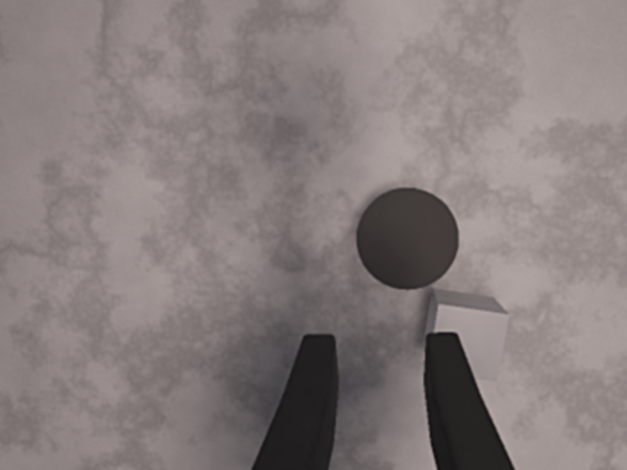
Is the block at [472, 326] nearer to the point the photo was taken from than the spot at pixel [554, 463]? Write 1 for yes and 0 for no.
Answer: 1
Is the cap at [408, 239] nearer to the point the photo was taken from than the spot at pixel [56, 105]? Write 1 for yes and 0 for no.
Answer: 1
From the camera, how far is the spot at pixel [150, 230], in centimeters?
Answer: 24.9cm or so.
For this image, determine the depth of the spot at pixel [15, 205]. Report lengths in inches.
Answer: Somewhere near 10.2in.
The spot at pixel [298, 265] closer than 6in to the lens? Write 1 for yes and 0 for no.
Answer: 0
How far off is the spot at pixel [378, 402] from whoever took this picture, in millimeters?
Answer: Looks like 240mm.
